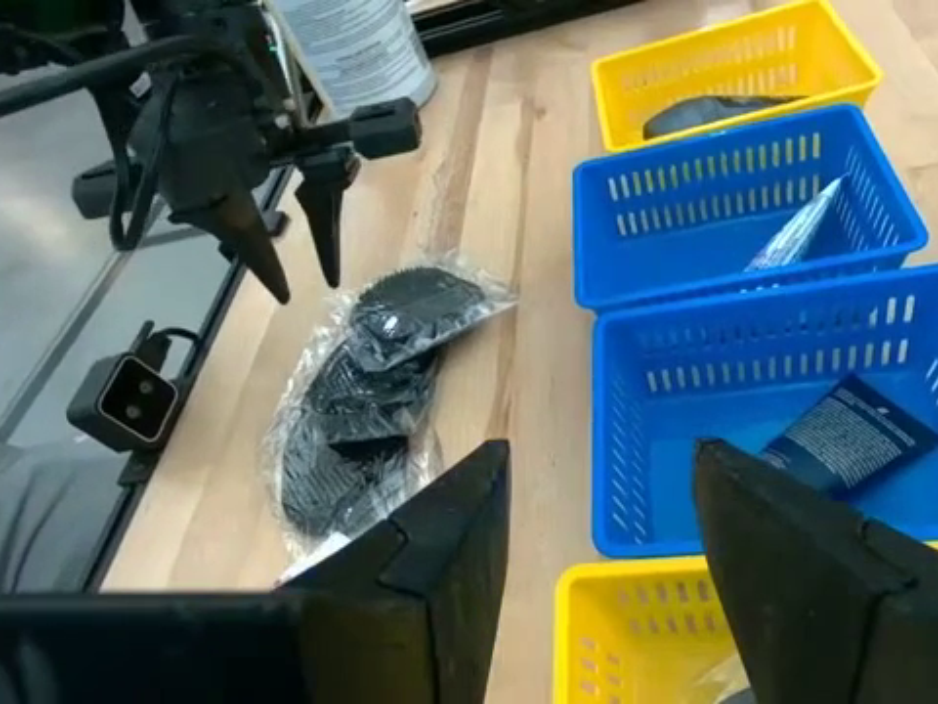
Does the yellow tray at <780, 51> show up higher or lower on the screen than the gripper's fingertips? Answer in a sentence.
The yellow tray at <780, 51> is higher in the photo.

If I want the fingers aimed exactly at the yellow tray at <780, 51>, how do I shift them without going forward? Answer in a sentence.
I'd say 152 millimetres to the right and 98 millimetres up.

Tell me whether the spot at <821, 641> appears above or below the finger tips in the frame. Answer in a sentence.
The spot at <821, 641> appears below the finger tips in the frame.

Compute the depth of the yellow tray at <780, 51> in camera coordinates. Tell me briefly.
Looks like 421 millimetres.

